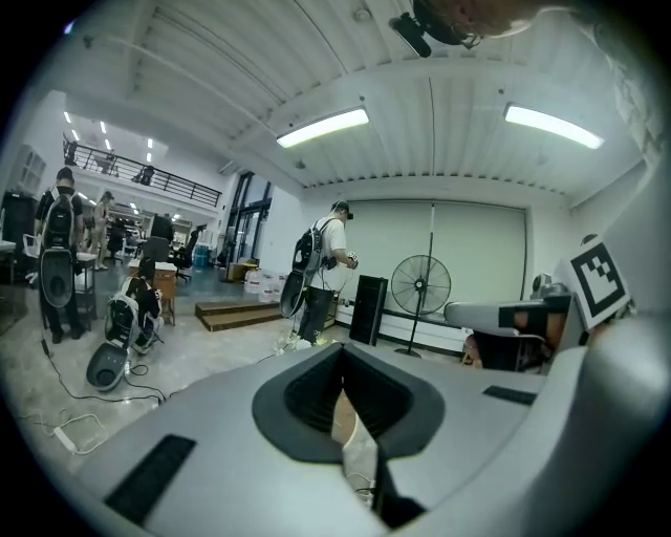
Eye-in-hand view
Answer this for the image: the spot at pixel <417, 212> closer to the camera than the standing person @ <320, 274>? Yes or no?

No

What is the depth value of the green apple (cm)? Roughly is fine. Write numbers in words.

Not visible

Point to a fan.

<419, 286>

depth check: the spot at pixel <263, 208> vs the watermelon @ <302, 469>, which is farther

No watermelon in this image

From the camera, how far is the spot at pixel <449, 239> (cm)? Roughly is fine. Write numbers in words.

Two hundred thirty-five centimetres

